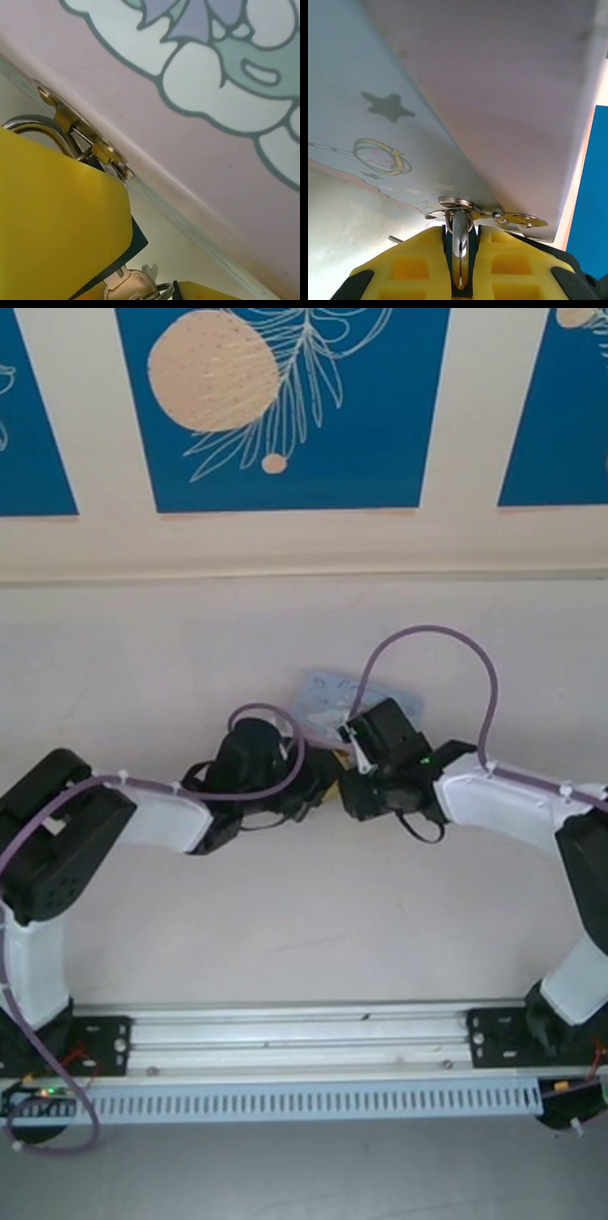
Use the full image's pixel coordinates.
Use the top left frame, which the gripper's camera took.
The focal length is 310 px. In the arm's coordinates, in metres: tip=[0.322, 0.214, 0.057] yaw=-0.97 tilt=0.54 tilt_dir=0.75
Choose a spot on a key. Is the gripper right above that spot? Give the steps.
Key: at (128, 298)
Going straight down, the gripper lands at: (145, 296)
Offset right in the image ≈ -0.004 m
Offset up in the image ≈ 0.001 m
Image right, in the arm's axes = (cos(yaw), sin(yaw)) = (cos(-0.97), sin(-0.97)) = (0.565, -0.825)
Image up, in the arm's axes = (-sin(yaw), cos(yaw)) = (0.825, 0.565)
Move = offset right · image right + offset up · image up = -0.004 · (0.565, -0.825) + 0.001 · (0.825, 0.565) = (-0.001, 0.004) m
Target = tip + move = (0.322, 0.214) + (-0.001, 0.004) = (0.321, 0.218) m
Distance to move = √((-0.001)² + 0.004²) = 0.004 m
Lined up (within 0.02 m)? 0.004 < 0.02, so yes
